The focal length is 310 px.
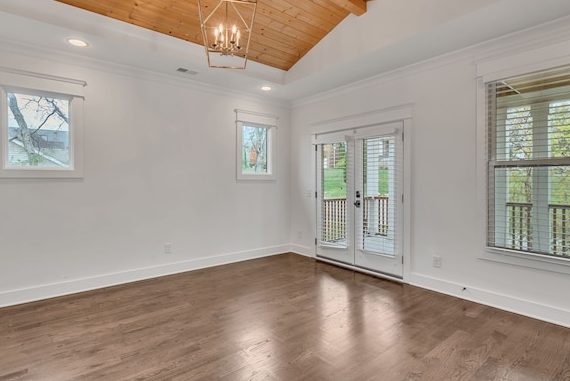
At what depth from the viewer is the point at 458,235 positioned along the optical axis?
11.6 ft

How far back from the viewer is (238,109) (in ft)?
16.4

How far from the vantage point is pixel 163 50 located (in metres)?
3.58

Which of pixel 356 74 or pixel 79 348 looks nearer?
pixel 79 348

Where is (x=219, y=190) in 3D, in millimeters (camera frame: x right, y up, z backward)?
(-1017, 3, -4846)

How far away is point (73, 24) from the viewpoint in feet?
9.84

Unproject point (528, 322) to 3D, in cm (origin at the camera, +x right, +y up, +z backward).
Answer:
(223, -121, -292)

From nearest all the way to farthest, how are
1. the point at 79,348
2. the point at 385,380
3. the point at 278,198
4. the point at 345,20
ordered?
the point at 385,380 < the point at 79,348 < the point at 345,20 < the point at 278,198

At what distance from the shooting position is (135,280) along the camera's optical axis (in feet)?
13.3

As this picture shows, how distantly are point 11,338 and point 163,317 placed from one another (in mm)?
1172

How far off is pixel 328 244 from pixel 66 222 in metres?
3.54

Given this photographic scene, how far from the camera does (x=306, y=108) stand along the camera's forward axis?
17.8ft

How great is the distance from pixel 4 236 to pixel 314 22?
4209mm

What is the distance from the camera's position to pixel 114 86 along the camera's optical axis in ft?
12.7

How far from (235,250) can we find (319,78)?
9.58 ft

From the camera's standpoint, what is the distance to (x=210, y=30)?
3724 millimetres

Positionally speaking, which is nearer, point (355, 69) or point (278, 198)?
point (355, 69)

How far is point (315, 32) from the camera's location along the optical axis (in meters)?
3.98

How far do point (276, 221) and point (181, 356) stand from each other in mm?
3334

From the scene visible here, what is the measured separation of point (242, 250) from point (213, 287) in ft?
4.29

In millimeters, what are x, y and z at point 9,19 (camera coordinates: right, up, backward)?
(-2520, 1565, -2811)

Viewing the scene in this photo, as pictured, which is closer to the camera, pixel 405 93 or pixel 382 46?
pixel 382 46

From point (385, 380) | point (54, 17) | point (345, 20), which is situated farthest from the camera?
point (345, 20)
